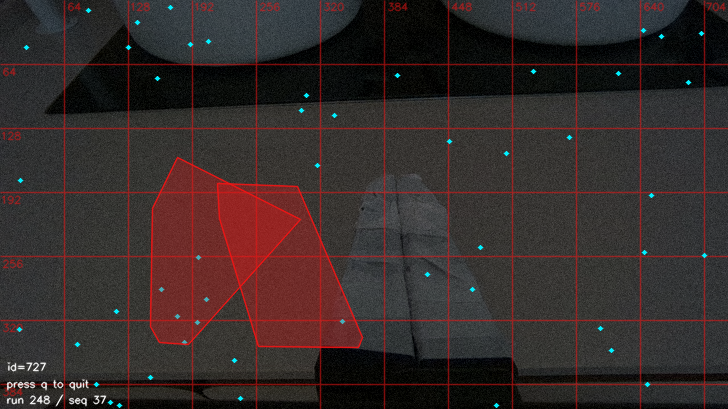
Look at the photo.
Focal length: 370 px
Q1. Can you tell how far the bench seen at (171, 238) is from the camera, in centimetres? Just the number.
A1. 28.3

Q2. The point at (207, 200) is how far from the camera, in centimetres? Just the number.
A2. 30.7

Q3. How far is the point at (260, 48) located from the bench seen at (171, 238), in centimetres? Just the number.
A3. 25.1

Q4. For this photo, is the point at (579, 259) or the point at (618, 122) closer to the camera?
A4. point at (579, 259)

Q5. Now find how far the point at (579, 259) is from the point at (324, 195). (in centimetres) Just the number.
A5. 19.4

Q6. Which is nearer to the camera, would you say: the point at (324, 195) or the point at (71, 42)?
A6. point at (324, 195)

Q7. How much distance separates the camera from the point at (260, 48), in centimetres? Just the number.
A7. 42.2

